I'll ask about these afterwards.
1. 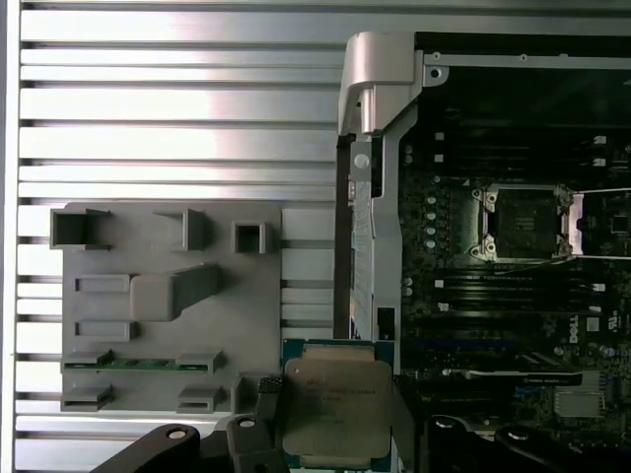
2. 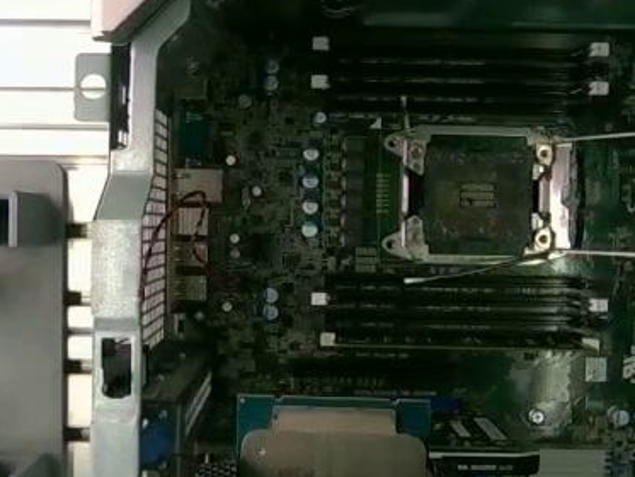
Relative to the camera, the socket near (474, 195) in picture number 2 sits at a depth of three hundred seventy-three millimetres.
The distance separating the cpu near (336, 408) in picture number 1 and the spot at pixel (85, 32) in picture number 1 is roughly four hundred forty-three millimetres.
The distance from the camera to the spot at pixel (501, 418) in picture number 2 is three hundred seventy-seven millimetres.
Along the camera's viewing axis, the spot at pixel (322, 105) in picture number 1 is three hundred ninety-two millimetres out.
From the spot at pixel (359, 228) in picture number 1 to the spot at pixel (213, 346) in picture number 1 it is one hundred ninety-five millimetres.
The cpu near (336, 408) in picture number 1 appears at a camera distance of one hundred fifty-two millimetres.
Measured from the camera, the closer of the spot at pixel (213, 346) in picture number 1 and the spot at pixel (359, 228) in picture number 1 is the spot at pixel (359, 228) in picture number 1.
